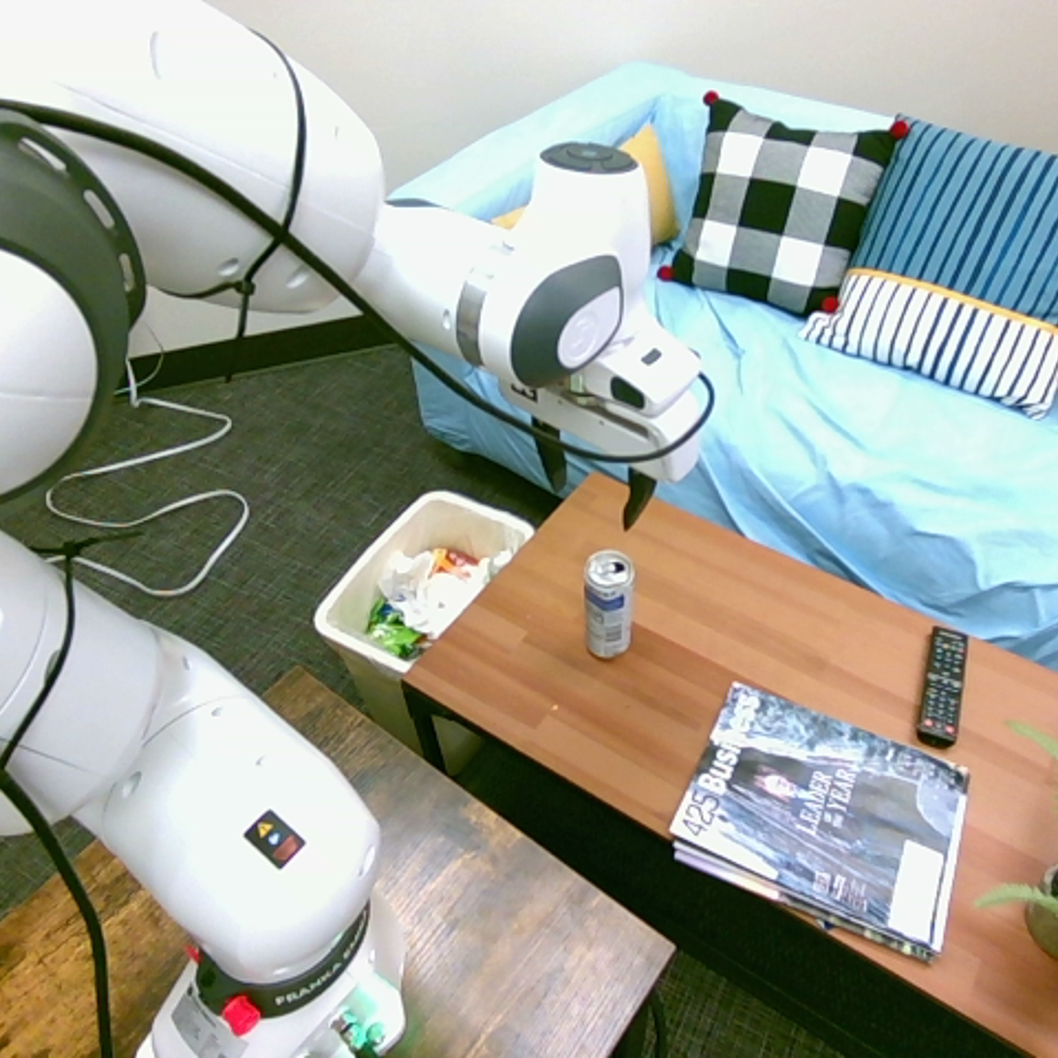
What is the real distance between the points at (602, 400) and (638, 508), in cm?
12.3
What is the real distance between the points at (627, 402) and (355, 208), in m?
0.352
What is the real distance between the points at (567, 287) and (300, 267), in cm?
23.1
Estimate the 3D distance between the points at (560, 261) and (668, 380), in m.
0.148
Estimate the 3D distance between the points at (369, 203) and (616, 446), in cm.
40.9
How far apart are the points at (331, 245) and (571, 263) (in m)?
0.237
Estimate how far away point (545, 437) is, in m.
0.827
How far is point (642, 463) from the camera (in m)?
0.748
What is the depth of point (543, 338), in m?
0.566
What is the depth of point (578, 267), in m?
0.573
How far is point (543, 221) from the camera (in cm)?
57.9
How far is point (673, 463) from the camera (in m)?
0.718
